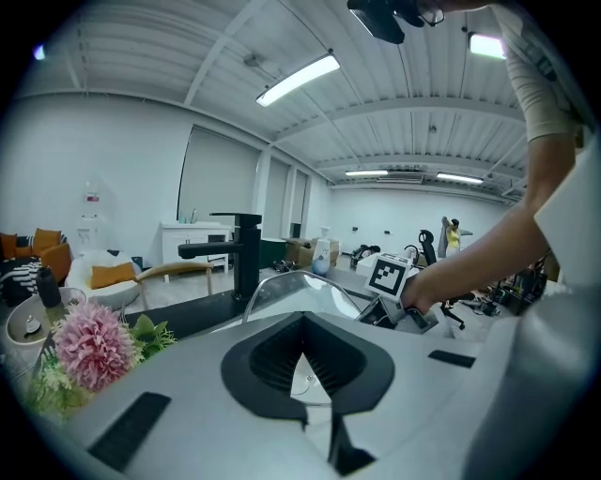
distance from camera to the black tap at x=238, y=259 (m): 0.26
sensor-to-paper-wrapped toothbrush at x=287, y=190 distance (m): no paper-wrapped toothbrush in view
